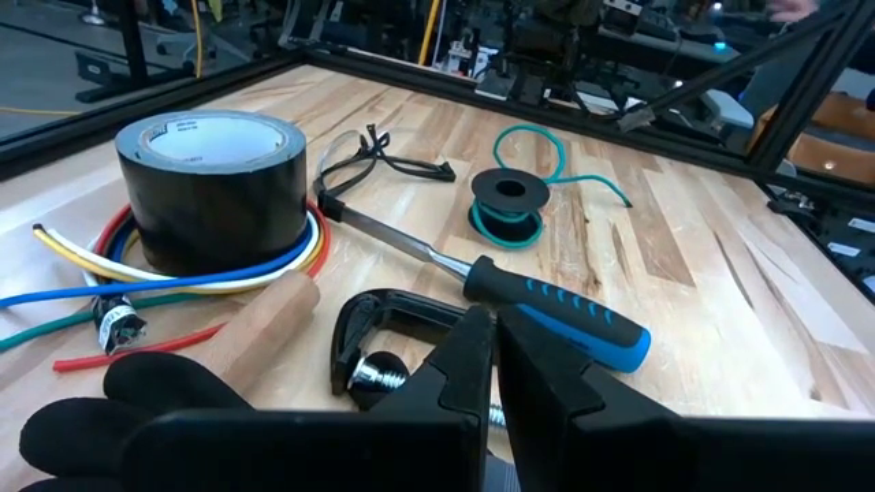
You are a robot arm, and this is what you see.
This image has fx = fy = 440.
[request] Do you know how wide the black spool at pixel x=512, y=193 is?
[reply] 52 millimetres
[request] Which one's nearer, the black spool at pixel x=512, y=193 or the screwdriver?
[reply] the screwdriver
